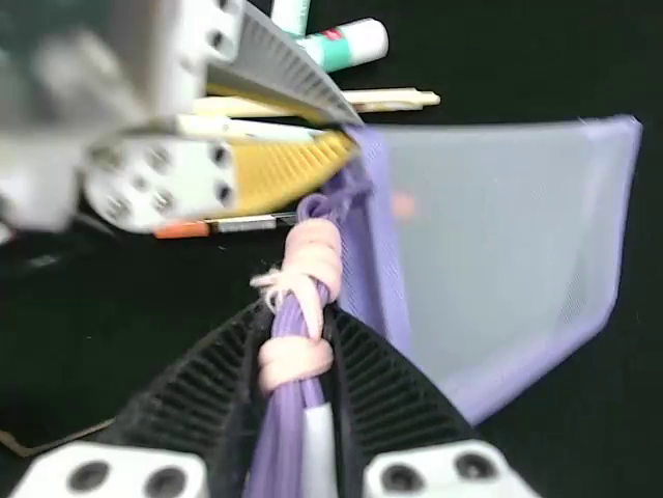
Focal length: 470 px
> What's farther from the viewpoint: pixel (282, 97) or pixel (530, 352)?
pixel (530, 352)
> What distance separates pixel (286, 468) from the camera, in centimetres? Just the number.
9.8
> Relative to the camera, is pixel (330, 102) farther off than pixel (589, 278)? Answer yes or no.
no
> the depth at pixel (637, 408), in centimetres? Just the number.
29.8
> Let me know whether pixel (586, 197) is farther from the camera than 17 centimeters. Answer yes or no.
yes
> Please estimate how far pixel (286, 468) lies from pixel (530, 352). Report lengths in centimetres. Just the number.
22.1
